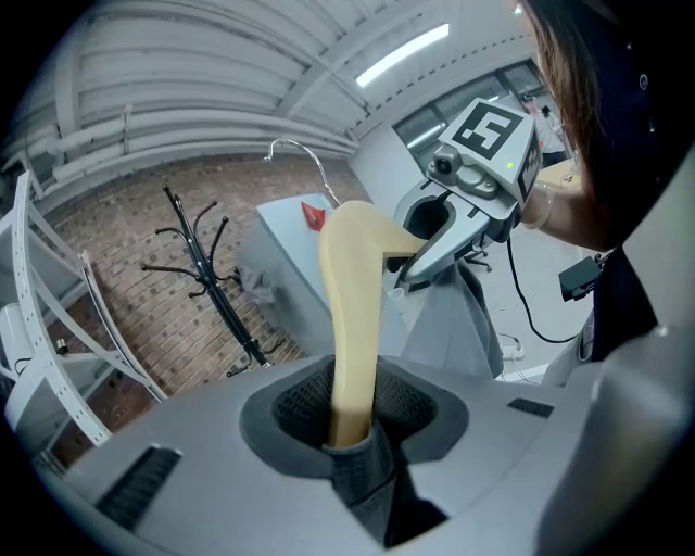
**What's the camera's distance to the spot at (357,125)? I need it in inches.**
About 102.1 in.

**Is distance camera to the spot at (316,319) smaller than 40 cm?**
No.

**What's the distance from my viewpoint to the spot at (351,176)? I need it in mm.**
About 3030 mm.

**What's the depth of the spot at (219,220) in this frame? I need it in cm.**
About 100.0 cm.

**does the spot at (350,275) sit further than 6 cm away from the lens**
Yes.

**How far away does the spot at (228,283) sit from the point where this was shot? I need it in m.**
About 0.952 m.

